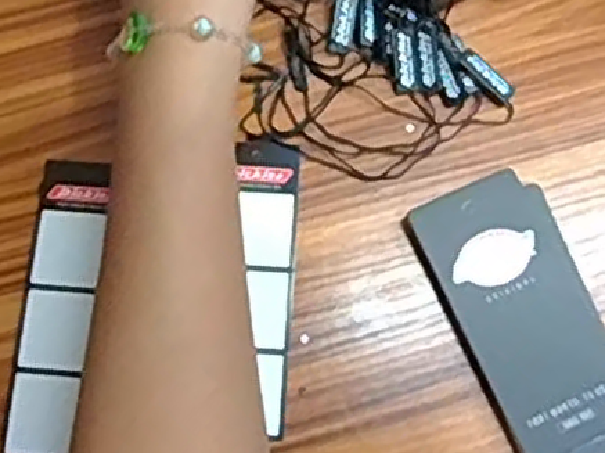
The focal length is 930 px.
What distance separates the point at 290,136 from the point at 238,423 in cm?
14.1

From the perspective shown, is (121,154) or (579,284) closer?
(121,154)

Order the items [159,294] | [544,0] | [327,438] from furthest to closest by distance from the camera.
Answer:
1. [544,0]
2. [327,438]
3. [159,294]

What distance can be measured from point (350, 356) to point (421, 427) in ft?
0.127

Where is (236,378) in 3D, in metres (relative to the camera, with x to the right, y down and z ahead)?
(-0.021, 0.049, 0.302)

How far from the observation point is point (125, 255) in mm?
306

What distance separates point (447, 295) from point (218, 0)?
0.496 feet

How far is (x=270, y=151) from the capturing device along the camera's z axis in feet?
1.291

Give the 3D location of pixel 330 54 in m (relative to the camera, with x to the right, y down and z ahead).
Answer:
(0.012, -0.075, 0.404)

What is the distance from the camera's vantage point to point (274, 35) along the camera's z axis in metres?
0.408

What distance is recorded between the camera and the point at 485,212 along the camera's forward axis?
0.381m

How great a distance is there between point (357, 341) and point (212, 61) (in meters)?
0.135

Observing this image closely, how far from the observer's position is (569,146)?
0.399 meters

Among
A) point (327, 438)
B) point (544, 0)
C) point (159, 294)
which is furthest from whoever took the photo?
point (544, 0)

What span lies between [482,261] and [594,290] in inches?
1.96

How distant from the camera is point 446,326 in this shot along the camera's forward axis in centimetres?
38.1

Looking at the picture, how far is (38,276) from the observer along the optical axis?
0.379 m

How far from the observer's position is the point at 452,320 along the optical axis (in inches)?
14.97

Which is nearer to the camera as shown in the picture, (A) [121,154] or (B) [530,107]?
(A) [121,154]

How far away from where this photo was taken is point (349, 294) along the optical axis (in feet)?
1.256

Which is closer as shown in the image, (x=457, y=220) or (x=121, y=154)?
(x=121, y=154)

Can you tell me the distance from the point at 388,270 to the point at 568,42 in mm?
130

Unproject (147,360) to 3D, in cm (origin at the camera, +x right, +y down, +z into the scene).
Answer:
(-4.7, 4.1, 28.6)
